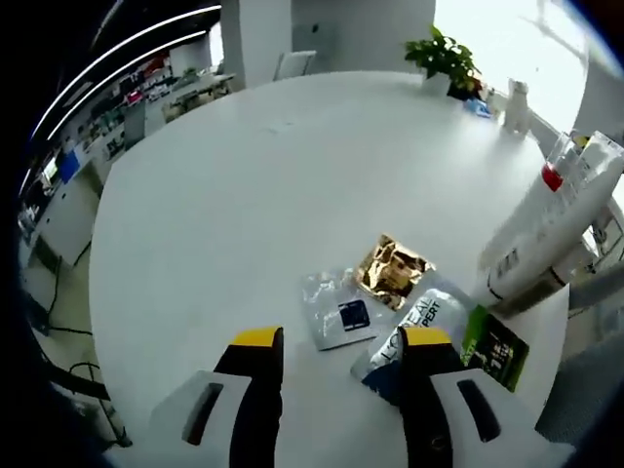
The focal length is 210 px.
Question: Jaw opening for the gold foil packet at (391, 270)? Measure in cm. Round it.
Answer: about 5cm

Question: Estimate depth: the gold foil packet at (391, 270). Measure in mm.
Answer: about 174mm

